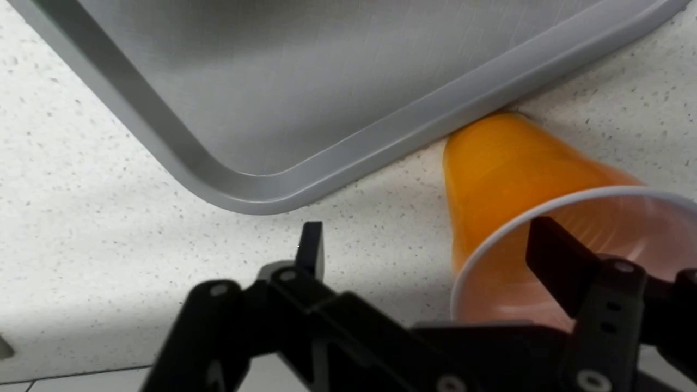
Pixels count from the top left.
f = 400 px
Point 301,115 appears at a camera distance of 23 cm.
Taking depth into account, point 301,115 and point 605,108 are 17 cm apart.
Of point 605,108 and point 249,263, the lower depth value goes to point 605,108.
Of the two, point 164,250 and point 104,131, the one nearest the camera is point 104,131.
